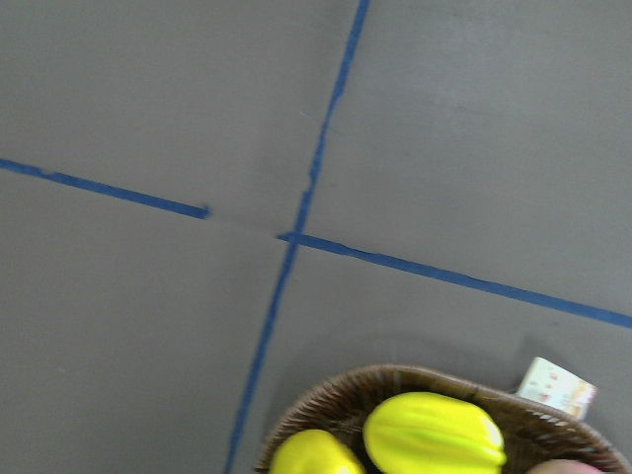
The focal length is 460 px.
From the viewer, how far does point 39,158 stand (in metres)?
0.46

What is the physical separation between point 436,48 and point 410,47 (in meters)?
0.03

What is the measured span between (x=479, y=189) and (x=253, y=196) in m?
0.21

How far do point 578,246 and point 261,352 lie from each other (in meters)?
0.30

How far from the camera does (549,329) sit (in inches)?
15.62

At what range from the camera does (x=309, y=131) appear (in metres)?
0.44

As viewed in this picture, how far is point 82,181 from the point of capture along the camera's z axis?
455mm

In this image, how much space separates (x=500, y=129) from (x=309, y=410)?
11.82 inches

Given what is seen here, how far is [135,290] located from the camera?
0.44m

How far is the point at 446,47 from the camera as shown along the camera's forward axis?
432 mm

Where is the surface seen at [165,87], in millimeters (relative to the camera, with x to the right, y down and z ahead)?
(-152, -148, 456)

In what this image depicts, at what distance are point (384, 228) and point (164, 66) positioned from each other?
273mm

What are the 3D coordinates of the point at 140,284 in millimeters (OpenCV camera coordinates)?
(-169, 47, 438)

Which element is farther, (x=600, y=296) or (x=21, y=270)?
(x=21, y=270)

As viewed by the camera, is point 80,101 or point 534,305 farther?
point 80,101

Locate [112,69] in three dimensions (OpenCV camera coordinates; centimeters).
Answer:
(-20.9, -16.9, 46.5)

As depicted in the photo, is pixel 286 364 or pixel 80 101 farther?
pixel 80 101

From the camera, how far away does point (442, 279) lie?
410 mm

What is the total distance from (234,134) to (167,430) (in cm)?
28.4

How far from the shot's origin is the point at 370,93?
435 millimetres

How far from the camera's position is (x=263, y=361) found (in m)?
0.42
